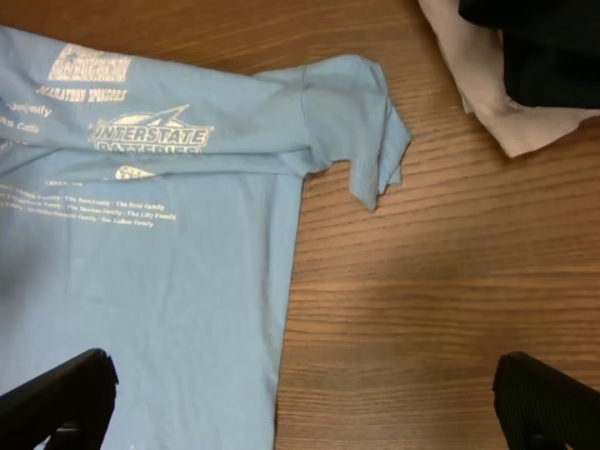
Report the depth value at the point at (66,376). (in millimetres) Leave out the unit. 77
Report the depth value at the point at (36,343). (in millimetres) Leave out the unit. 424
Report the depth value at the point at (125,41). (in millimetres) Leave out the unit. 408
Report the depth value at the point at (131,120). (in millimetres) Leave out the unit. 384
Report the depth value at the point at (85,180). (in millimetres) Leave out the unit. 415
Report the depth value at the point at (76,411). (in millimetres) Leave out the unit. 81
